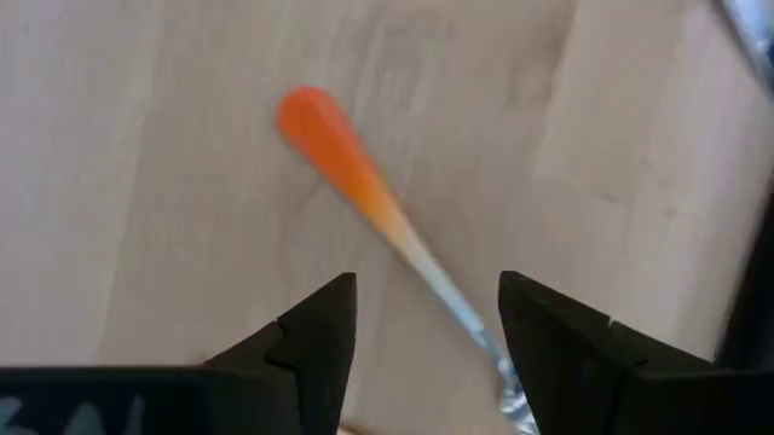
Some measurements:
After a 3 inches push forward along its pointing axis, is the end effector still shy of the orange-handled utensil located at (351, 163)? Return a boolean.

false

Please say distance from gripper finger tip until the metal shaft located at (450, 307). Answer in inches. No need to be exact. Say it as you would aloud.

two inches

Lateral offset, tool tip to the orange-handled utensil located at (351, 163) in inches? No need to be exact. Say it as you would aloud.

left one inch

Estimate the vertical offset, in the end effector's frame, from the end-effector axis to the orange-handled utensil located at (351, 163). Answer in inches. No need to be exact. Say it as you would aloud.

up one inch

